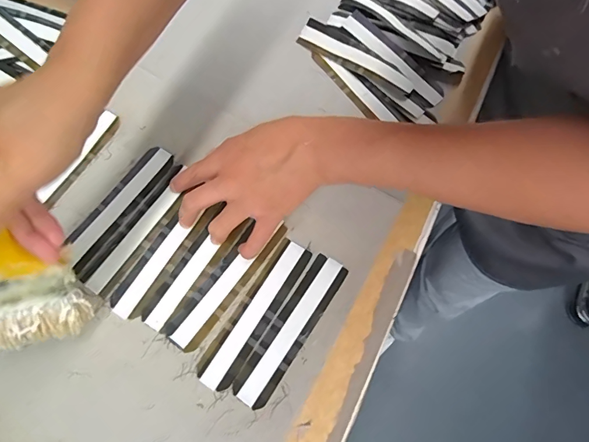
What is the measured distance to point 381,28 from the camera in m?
0.468

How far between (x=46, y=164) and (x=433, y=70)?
15.78 inches

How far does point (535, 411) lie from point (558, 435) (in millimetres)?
77

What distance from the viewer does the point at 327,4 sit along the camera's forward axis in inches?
19.13

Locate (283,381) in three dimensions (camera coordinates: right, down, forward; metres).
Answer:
(-0.010, 0.132, 0.333)

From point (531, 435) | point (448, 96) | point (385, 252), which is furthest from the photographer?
point (531, 435)

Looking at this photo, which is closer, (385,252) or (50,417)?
(50,417)

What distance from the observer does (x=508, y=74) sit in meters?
0.486

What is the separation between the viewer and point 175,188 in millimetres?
376

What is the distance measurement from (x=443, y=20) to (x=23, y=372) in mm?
552

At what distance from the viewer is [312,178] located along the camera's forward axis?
0.325 metres

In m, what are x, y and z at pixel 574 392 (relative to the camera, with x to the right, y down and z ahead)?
(0.794, 0.486, 1.195)

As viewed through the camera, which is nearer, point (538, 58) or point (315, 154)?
point (538, 58)

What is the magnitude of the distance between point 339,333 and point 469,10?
40.4 cm

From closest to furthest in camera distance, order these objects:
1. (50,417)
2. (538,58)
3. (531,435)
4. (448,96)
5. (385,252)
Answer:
1. (538,58)
2. (50,417)
3. (385,252)
4. (448,96)
5. (531,435)

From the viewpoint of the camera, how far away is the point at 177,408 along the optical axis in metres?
0.318

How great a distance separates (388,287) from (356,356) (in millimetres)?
69

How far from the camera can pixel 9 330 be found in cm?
27.4

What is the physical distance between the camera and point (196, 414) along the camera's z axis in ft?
1.042

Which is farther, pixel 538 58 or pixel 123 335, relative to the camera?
pixel 123 335

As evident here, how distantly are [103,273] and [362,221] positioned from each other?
0.794ft

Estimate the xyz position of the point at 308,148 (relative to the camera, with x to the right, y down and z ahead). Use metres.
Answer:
(0.011, -0.058, 0.322)

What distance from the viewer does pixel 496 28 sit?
489 millimetres
